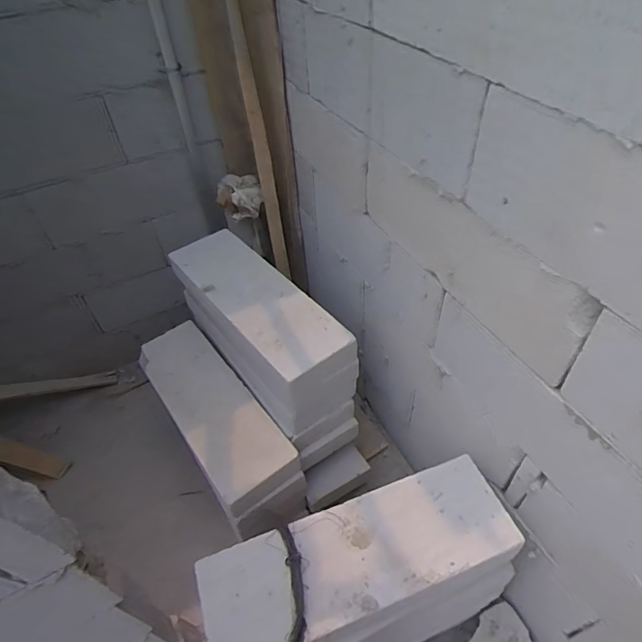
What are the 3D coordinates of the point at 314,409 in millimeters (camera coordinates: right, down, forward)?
(-16, 227, 1161)

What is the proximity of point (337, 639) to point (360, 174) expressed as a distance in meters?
0.99

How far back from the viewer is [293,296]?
1.22m

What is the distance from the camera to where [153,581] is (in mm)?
1638

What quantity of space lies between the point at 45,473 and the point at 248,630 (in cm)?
133.3

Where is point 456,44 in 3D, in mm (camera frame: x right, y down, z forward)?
(201, -411, 676)

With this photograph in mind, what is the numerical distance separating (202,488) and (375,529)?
98.5 centimetres

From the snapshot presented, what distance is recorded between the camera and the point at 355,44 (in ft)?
2.98

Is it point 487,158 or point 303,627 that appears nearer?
point 487,158

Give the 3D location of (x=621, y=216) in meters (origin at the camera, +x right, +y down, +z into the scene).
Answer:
(0.360, -0.125, 0.545)

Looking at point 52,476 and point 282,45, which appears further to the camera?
point 52,476

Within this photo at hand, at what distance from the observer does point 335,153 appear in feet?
4.03

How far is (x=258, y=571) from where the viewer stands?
88.8 cm

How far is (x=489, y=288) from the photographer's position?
2.710 ft

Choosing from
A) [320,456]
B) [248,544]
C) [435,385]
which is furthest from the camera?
[320,456]

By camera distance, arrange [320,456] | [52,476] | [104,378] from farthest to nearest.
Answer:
1. [104,378]
2. [52,476]
3. [320,456]

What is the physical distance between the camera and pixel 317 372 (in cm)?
106.5

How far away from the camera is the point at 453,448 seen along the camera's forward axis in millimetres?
1193

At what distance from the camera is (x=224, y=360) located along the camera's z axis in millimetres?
1428

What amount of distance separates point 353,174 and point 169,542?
4.785 feet

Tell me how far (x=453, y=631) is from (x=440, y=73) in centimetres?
135.0

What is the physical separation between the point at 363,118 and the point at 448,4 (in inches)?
14.14

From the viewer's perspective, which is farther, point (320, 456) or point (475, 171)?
point (320, 456)
